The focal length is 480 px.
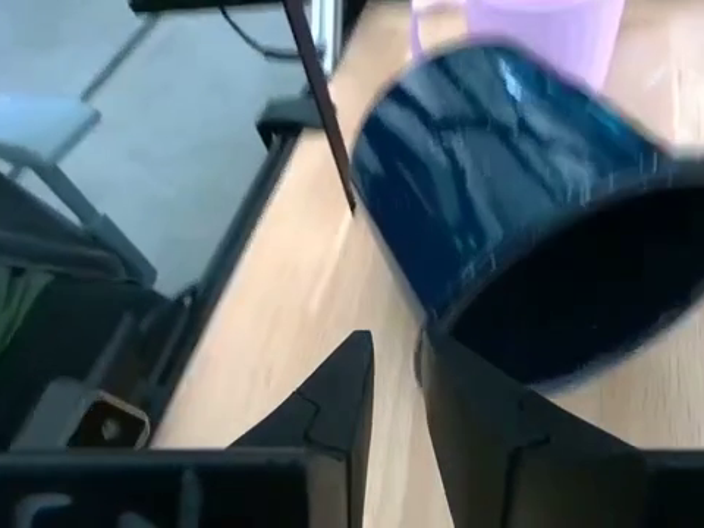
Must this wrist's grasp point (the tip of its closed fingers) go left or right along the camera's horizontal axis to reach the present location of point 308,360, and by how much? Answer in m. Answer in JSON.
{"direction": "left", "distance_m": 0.035}

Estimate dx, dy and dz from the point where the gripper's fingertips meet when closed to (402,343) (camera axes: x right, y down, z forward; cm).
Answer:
(1.4, 2.2, 13.5)

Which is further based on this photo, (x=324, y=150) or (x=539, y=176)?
(x=324, y=150)

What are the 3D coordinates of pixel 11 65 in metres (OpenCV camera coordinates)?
(-1.757, -1.025, 2.464)

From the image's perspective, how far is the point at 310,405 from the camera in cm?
7.0

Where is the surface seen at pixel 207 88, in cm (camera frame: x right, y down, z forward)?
(-58.0, -70.4, 192.0)

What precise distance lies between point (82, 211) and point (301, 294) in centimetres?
56.3

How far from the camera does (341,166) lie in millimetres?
229

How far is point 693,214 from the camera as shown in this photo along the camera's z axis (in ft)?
0.440

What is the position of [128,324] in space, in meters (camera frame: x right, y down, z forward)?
(-0.115, 0.031, 0.245)

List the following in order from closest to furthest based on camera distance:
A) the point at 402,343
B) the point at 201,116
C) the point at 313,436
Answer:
the point at 313,436 → the point at 402,343 → the point at 201,116

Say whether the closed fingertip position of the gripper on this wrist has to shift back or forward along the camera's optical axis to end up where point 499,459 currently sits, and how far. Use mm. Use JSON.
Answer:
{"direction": "back", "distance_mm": 49}

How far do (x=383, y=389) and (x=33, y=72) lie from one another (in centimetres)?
286.8

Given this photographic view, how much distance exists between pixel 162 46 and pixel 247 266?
2331 mm

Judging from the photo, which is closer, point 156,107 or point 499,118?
point 499,118

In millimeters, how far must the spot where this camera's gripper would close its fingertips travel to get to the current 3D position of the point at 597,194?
57

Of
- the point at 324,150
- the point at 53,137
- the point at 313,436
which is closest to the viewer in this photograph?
the point at 313,436

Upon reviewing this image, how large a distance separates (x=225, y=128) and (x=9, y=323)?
1317 millimetres

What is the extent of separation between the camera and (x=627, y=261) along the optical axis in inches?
6.26

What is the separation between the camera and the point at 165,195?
1.607 m

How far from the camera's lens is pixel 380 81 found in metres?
0.373

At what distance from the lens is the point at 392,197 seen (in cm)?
15.3

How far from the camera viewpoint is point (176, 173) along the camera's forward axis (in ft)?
5.441

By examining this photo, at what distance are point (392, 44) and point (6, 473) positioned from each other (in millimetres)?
417

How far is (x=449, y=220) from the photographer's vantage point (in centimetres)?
13.1

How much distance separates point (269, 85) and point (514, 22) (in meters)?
1.724

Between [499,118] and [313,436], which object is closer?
[313,436]
